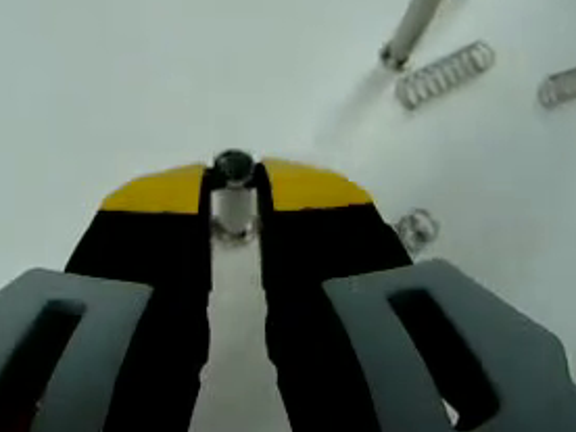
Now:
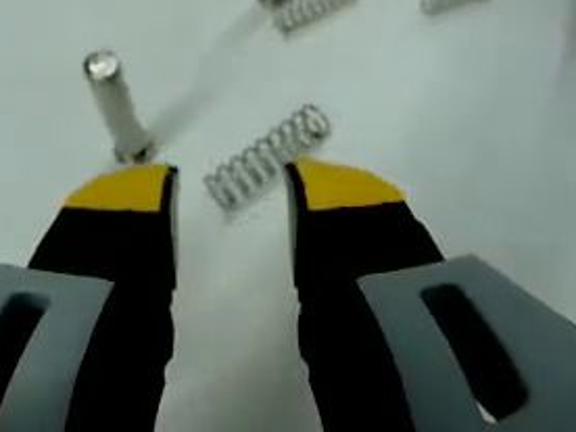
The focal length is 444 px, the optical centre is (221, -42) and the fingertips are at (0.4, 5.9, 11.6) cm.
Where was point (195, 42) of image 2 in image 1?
[309, 104]
